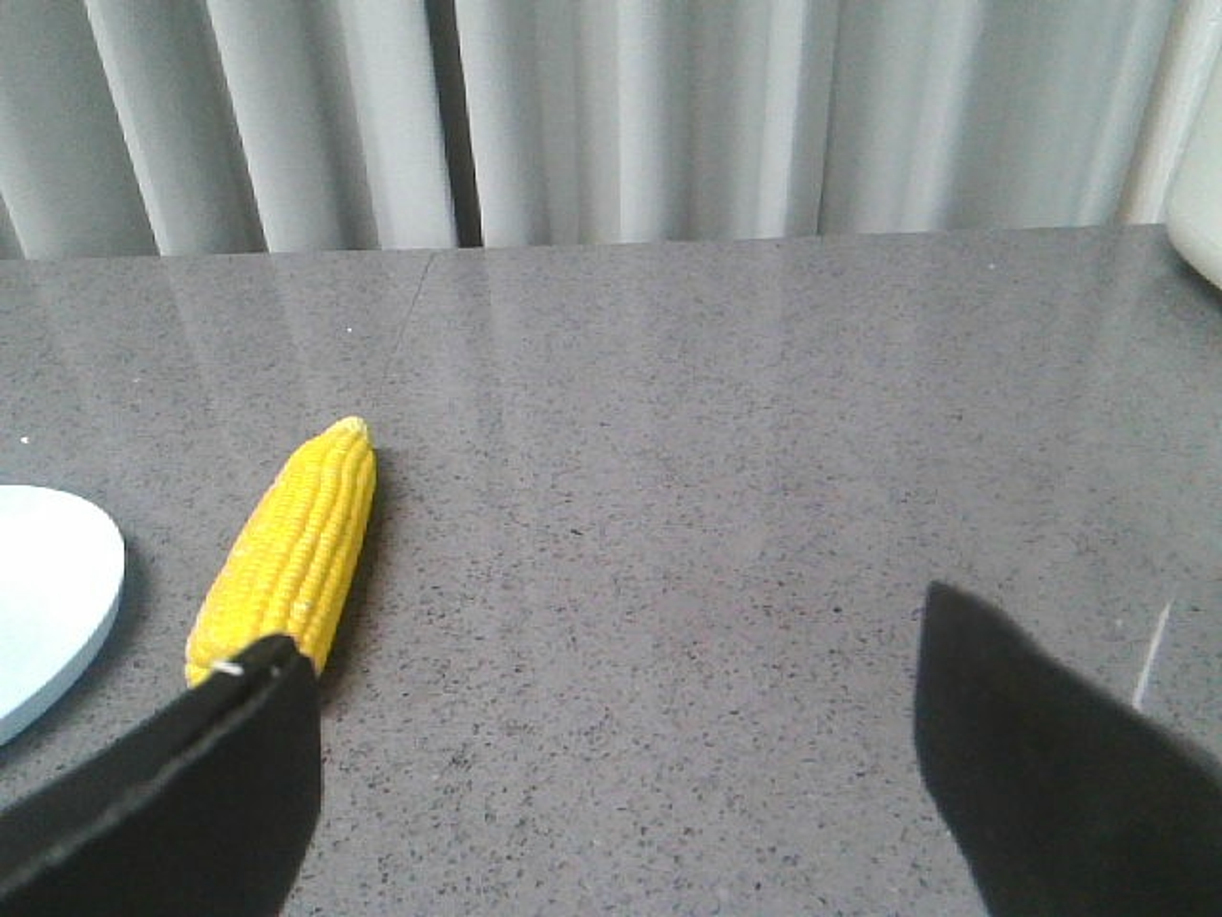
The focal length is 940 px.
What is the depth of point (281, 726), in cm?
10.4
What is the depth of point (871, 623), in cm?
39.5
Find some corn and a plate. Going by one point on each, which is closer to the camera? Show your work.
Corn: pixel (287, 574), depth ≈ 36.6 cm
Plate: pixel (62, 545), depth ≈ 43.8 cm
Depths: 36.6 < 43.8
Closer to the camera: corn
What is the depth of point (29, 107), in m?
0.700
